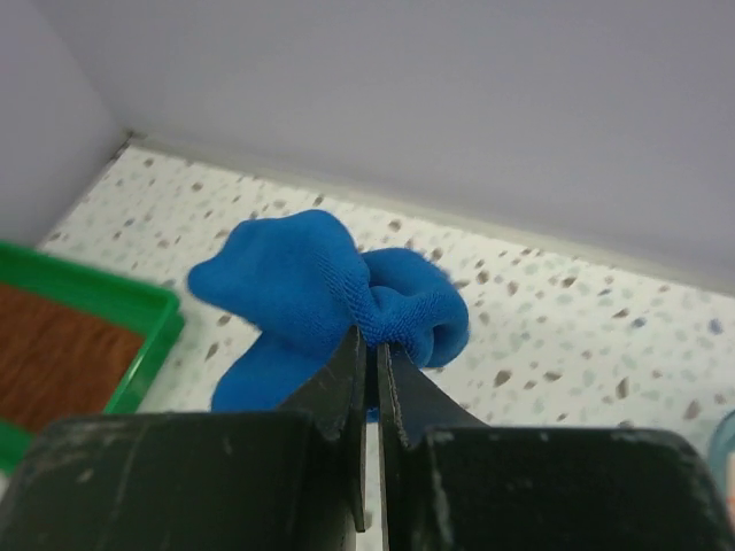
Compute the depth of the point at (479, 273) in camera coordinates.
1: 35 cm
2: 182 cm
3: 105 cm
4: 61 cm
4

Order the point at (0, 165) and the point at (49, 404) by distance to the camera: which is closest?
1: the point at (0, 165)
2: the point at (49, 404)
2

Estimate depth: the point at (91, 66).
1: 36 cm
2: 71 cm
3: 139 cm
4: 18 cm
2

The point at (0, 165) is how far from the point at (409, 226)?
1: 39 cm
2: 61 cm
2

